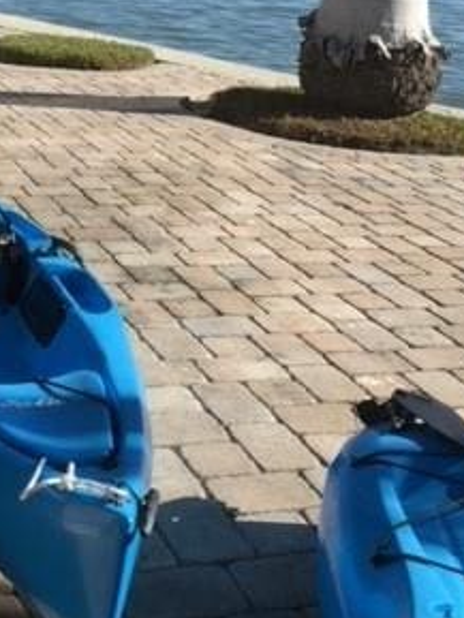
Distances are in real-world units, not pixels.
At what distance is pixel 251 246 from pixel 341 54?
3463 millimetres

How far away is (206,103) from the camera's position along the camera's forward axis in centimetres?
1014

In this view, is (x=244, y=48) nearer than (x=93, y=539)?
No

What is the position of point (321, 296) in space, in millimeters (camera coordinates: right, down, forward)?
(432, -66, 5657)

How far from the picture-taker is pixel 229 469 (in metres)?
3.85

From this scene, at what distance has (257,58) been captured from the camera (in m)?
16.6

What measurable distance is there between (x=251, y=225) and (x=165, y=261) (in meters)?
0.97

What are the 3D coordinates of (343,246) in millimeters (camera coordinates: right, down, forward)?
(619, -350, 6517)

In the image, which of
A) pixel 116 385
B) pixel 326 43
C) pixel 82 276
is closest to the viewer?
pixel 116 385

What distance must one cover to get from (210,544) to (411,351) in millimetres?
1904

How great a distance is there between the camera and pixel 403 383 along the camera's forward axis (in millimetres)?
4714

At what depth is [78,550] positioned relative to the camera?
8.03 ft

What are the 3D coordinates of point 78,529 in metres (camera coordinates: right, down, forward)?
(-0.32, 0.45, 2.44)

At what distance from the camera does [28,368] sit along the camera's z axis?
354 cm

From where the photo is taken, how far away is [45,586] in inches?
100

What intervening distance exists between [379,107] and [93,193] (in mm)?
3283

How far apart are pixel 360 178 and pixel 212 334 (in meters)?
3.43

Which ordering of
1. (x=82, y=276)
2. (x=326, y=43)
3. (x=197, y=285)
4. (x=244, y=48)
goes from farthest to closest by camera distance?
(x=244, y=48)
(x=326, y=43)
(x=197, y=285)
(x=82, y=276)

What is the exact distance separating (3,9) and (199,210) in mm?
13813

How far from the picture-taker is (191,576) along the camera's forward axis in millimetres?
3283

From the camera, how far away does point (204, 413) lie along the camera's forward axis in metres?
4.22

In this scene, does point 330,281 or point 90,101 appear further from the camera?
point 90,101

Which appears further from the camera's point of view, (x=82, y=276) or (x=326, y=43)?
(x=326, y=43)
